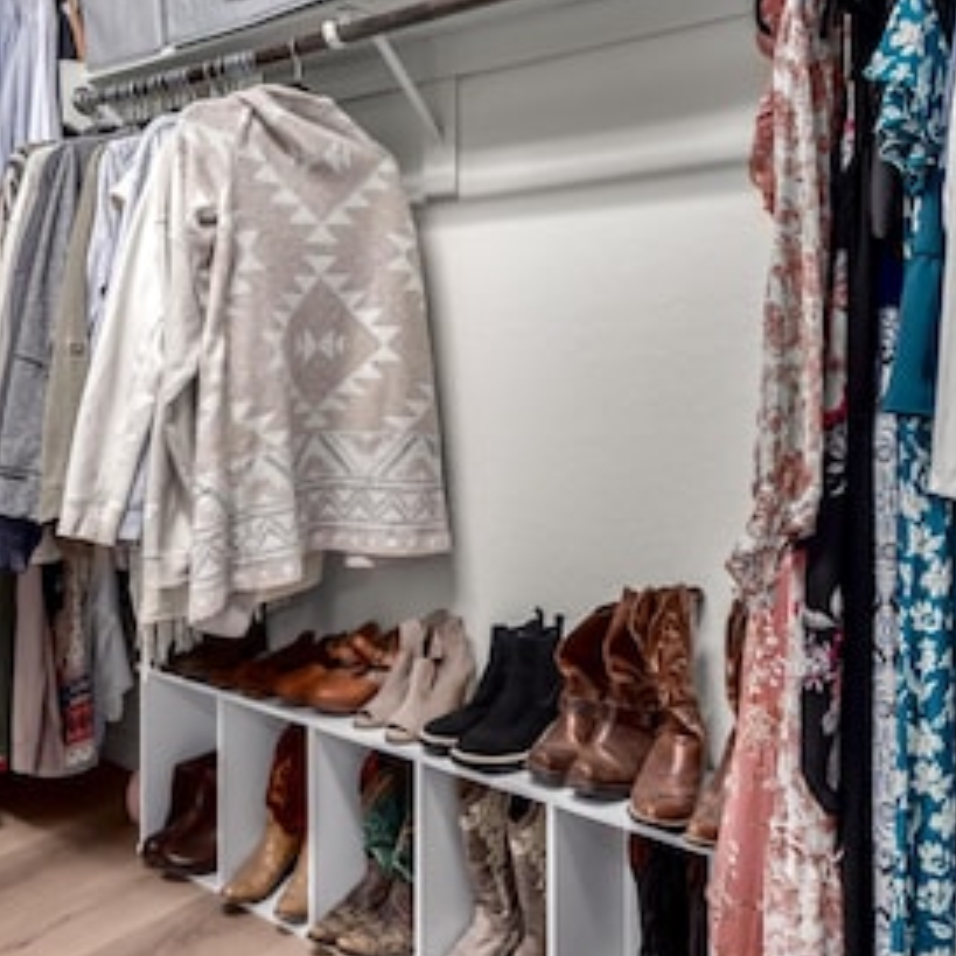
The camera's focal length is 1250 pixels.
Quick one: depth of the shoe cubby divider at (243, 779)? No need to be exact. The depth is 182 centimeters.
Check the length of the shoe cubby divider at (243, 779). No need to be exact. That's around 26 centimeters.
